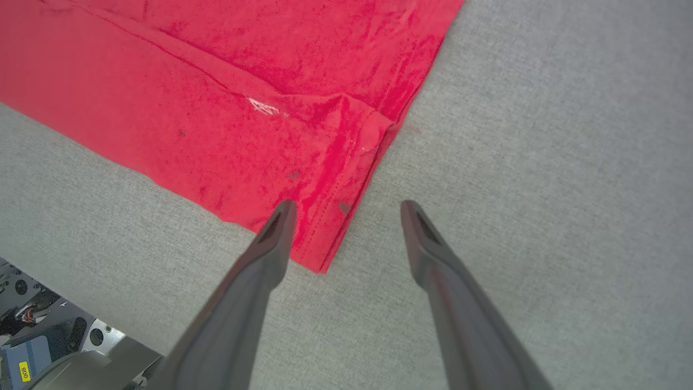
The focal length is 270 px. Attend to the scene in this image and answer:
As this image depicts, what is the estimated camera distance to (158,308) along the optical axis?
0.18 metres

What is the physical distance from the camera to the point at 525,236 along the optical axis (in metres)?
0.16

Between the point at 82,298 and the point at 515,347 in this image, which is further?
the point at 82,298

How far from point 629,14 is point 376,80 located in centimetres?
18.4

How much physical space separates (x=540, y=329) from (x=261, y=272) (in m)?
0.19

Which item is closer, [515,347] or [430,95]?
[515,347]

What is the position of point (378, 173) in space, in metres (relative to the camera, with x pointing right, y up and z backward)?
(0.021, 0.011, -0.163)

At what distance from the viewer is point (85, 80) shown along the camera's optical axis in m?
0.17

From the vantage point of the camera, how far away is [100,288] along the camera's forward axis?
18.8 centimetres

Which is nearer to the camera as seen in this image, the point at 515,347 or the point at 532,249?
the point at 515,347

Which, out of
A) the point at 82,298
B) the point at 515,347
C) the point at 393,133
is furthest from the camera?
the point at 82,298

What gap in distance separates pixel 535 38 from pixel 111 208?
0.30 m

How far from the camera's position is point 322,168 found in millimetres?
161

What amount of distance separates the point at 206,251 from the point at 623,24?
317 millimetres

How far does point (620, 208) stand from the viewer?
16.3 cm

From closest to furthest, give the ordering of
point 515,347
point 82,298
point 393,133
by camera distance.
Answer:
point 515,347
point 393,133
point 82,298

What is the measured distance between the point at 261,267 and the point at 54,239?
21.6cm

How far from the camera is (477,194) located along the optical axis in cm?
16.3

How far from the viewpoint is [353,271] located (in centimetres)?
16.7

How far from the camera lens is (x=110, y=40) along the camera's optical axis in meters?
0.17

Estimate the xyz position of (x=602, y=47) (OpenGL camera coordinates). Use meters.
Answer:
(0.169, 0.094, -0.165)

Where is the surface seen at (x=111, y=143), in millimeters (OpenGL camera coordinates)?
(-153, 31, -169)

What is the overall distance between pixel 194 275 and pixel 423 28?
213mm
